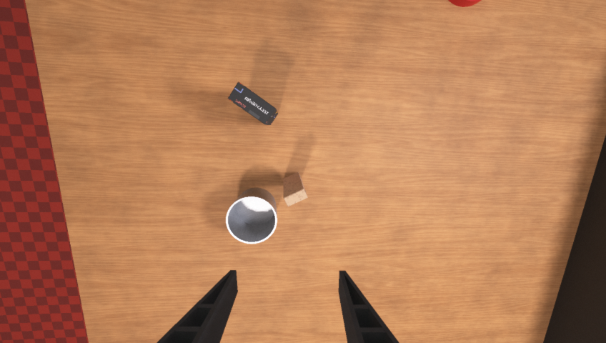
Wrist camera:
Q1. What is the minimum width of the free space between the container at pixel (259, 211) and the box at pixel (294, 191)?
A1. About 2.7 cm.

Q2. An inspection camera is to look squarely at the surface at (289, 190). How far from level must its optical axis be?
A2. About 0 deg.

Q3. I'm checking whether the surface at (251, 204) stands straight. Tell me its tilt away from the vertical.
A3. About 90 deg.

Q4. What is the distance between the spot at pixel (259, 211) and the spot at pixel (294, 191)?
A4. About 12.6 cm.

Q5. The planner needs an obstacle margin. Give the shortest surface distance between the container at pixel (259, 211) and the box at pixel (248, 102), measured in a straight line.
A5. About 10.3 cm.

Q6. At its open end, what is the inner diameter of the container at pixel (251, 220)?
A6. About 6.9 cm.

